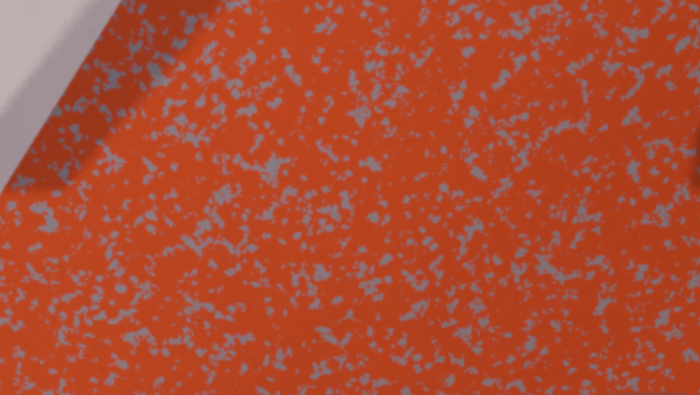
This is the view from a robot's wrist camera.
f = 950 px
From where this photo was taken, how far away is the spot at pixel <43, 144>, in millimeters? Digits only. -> 143
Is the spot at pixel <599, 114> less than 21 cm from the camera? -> yes
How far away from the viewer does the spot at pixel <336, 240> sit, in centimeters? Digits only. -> 15.4
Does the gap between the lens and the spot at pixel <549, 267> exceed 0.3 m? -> no
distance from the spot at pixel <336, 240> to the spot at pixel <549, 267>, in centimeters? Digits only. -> 3.5
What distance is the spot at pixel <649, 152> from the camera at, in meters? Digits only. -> 0.156
